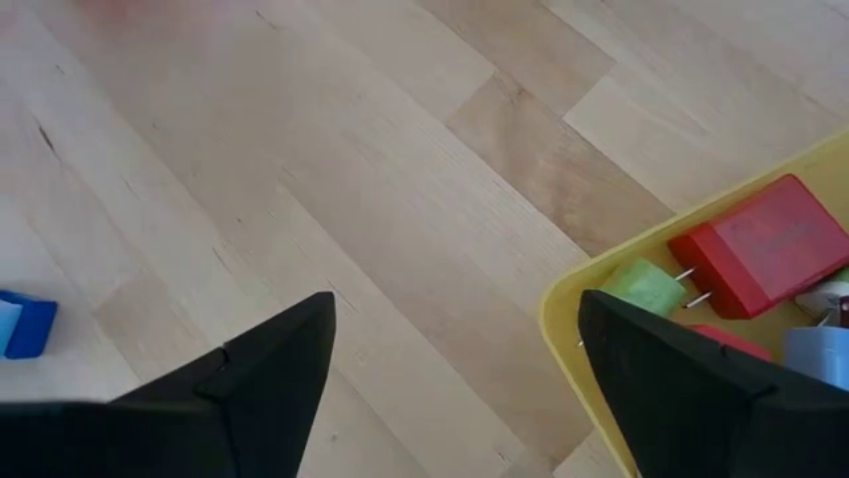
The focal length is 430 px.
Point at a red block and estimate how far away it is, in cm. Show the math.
Pixel: (758, 246)
Endpoints: (736, 203), (790, 296)
Apparent size = √((790 - 736)² + (296 - 203)²) = 108 px
Physical size ≈ 4.5 cm
Distance = focal length · physical size / apparent size = 430 · 4.5 / 108 = 17.9 cm
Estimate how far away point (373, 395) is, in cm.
23.1
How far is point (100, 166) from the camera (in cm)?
28.3
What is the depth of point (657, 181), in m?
0.229
